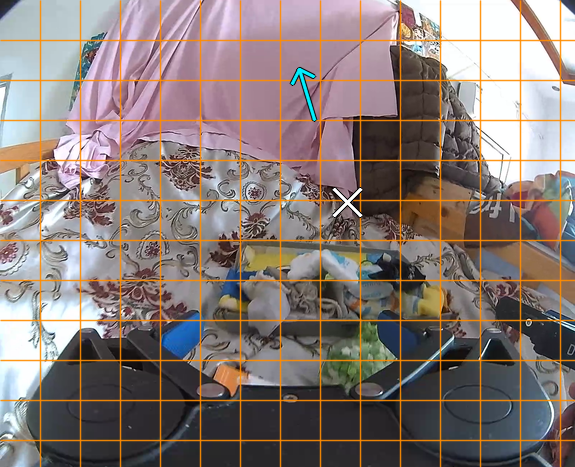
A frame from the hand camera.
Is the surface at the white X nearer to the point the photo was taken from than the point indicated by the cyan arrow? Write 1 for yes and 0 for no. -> 1
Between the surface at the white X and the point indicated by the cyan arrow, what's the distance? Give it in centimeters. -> 64.2 cm
